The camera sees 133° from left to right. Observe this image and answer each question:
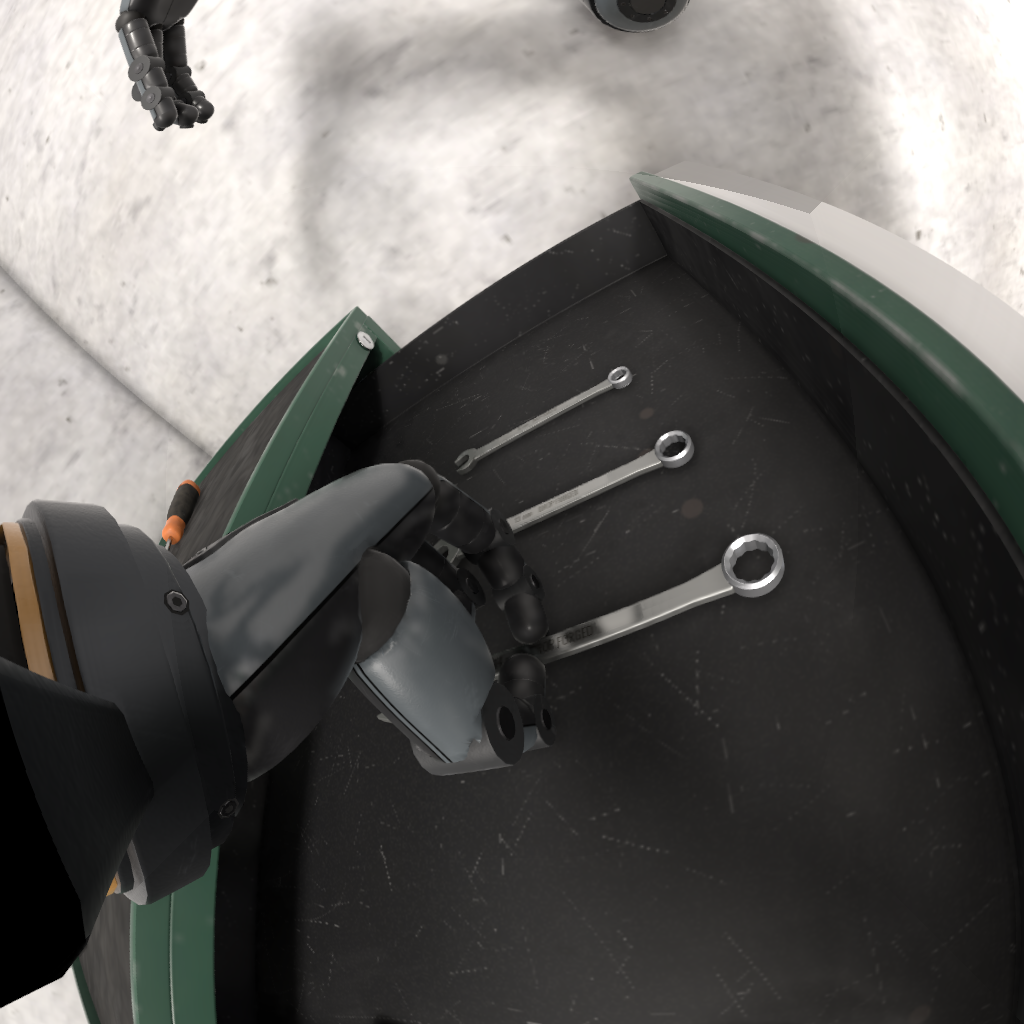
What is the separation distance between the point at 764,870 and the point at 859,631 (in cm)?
8.7

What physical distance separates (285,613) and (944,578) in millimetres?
179

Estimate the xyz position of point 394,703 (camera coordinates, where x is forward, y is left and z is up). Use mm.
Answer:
(85, 25, -40)

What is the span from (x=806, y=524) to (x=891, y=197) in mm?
623

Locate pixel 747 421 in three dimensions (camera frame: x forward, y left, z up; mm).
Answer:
(194, -117, 45)

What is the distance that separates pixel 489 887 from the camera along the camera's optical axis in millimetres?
136

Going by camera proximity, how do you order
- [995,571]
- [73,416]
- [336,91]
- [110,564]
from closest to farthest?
[110,564] → [995,571] → [336,91] → [73,416]

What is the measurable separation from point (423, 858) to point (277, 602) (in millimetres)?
178

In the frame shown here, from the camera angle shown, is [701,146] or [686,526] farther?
[701,146]

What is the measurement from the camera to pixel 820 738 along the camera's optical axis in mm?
106

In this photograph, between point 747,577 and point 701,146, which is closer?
point 747,577

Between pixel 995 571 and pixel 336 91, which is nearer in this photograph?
pixel 995 571

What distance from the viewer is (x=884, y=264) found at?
0.316ft

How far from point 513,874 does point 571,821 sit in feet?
0.116

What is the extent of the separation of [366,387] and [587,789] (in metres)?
0.417

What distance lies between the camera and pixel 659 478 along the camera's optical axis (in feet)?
0.687

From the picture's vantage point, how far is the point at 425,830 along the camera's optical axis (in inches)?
6.62

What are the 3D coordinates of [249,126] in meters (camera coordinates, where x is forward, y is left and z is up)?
(0.298, 0.297, 0.436)

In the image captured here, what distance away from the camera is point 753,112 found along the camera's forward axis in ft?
0.979

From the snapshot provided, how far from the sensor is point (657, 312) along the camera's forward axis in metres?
0.291

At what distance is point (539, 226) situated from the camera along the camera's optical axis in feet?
1.417

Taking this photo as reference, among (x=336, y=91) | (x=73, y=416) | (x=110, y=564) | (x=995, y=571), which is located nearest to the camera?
(x=110, y=564)

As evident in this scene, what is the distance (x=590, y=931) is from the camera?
0.346 feet
